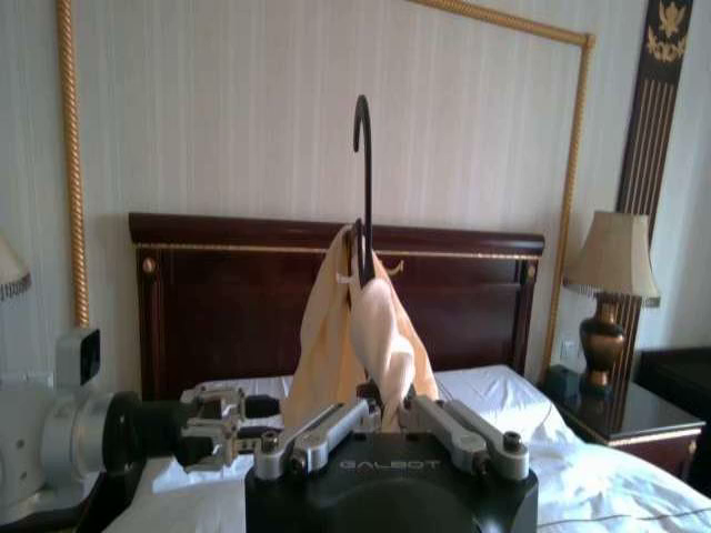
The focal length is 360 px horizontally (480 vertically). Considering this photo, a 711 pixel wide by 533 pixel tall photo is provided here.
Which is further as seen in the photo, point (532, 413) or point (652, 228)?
point (652, 228)

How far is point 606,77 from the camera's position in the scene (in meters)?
1.981

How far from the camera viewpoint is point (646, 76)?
2033 mm

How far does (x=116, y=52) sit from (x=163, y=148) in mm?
294

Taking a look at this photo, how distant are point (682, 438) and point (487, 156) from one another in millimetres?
1379

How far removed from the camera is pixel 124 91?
54.02 inches

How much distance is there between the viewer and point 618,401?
1.881 meters

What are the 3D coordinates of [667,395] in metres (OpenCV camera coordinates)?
(1.823, 0.550, 2.136)

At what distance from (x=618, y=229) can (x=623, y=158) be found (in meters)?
0.522

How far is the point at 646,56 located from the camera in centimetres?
201.4

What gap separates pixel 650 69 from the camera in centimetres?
203.4

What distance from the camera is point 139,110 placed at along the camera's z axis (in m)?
1.395

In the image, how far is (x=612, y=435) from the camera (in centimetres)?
159.9

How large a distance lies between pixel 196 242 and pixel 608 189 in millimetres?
2219

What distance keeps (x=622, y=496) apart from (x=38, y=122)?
2.226 m

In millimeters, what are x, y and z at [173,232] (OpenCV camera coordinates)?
(-735, -118, 1422)

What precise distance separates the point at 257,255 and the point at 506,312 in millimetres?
1312

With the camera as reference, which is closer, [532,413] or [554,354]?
[532,413]

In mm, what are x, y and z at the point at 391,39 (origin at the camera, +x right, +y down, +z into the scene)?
(142, -787, 1624)

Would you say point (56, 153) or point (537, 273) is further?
point (537, 273)

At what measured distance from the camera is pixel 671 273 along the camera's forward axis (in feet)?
7.701
